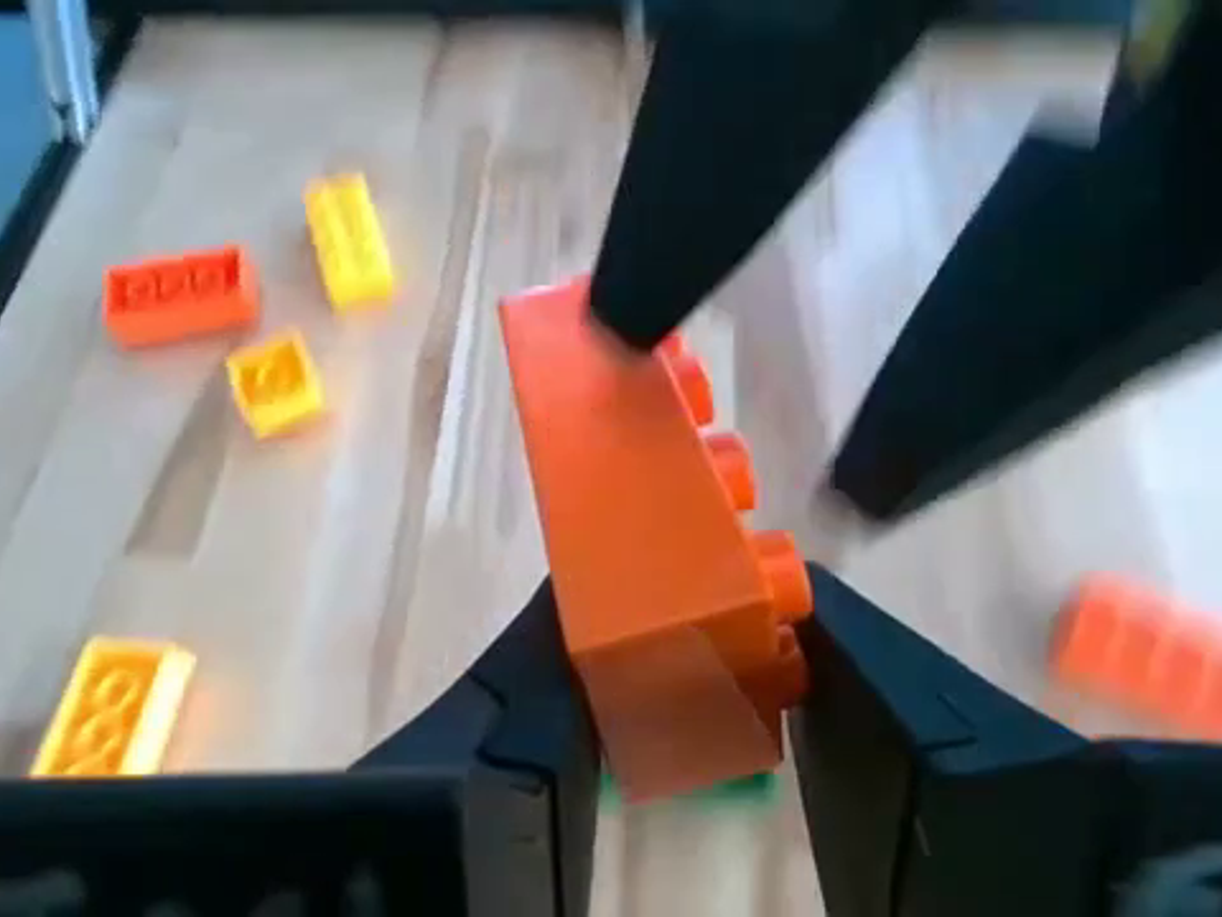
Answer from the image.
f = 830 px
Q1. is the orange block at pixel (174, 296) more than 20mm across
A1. yes

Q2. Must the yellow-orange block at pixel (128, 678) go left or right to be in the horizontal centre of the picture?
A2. right

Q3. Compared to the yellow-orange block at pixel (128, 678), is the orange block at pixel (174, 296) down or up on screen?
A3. up

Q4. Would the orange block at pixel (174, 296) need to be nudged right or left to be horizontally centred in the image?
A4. right

